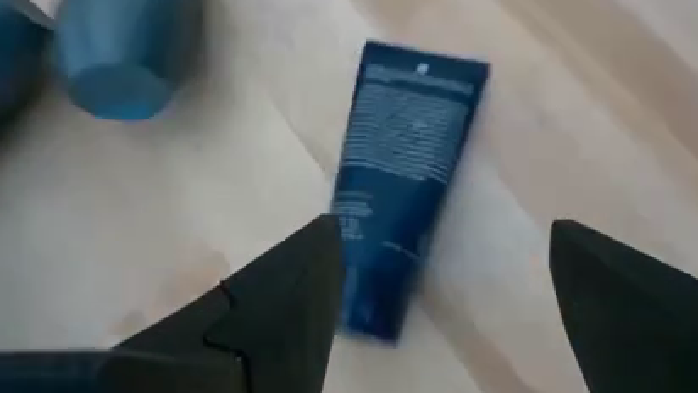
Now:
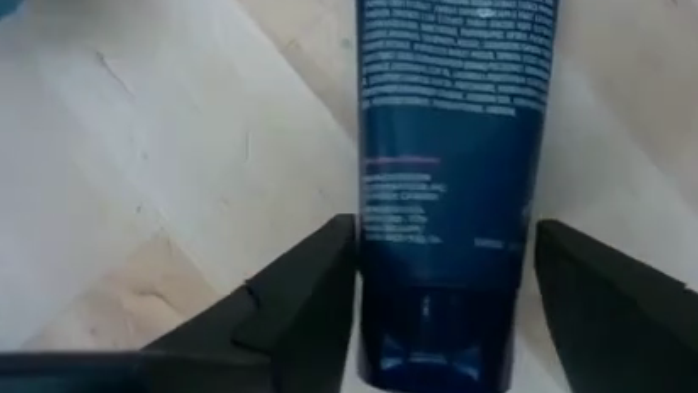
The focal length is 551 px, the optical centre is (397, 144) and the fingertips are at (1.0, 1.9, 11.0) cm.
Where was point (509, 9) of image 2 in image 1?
[434, 124]
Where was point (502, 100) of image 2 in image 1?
[419, 172]
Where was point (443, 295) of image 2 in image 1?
[363, 271]
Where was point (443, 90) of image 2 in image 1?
[386, 162]
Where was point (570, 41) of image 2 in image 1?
[480, 150]
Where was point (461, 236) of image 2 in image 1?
[376, 238]
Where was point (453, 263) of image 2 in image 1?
[370, 252]
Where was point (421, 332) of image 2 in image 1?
[360, 292]
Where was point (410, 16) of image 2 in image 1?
[376, 121]
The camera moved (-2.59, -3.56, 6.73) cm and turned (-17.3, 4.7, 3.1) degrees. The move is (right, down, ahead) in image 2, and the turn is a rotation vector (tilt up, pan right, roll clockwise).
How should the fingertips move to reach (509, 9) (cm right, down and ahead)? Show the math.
Match in image 1: (434, 124)
Lens distortion: small
Without the rotation = (434, 124) rotated by (17.3, -4.7, -3.1) degrees = (383, -50)
Shift in x = 383 − 509 = -126 px
Pixels from centre = 383 − 397 = -14 px
Depth = (focal length × move right − pixels from centre × move ahead) ÷ shift = (551 × (-2.59) − (-14) × 6.73) ÷ (-126) = (-1427.09 − (-94.22)) ÷ (-126) = -1332.87 ÷ (-126) = 10.6 cm
Right of the camera = (x − centre x) × depth ÷ focal length = (509 − 397) × 10.6 ÷ 551 = 2.2 cm
Down from the camera = (y − centre y) × depth ÷ focal length = (9 − 144) × 10.6 ÷ 551 = -2.6 cm
Offset = (right, down, depth) − fingertips = (2.2, -2.6, 10.6) − (1.0, 1.9, 11.0) = (1.2, -4.5, -0.4) cm
Between the fingers? no
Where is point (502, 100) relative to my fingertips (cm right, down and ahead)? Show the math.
Match in image 1: (419, 172)
Lens distortion: small
Without the rotation = (419, 172) rotated by (17.3, -4.7, -3.1) degrees = (370, 3)
Shift in x = 370 − 502 = -132 px
Pixels from centre = 370 − 397 = -27 px
Depth = (focal length × move right − pixels from centre × move ahead) ÷ shift = (551 × (-2.59) − (-27) × 6.73) ÷ (-132) = (-1427.09 − (-181.71)) ÷ (-132) = -1245.38 ÷ (-132) = 9.4 cm
Right of the camera = (x − centre x) × depth ÷ focal length = (502 − 397) × 9.4 ÷ 551 = 1.8 cm
Down from the camera = (y − centre y) × depth ÷ focal length = (100 − 144) × 9.4 ÷ 551 = -0.8 cm
Offset = (right, down, depth) − fingertips = (1.8, -0.8, 9.4) − (1.0, 1.9, 11.0) = (0.8, -2.7, -1.6) cm
Between the fingers? no
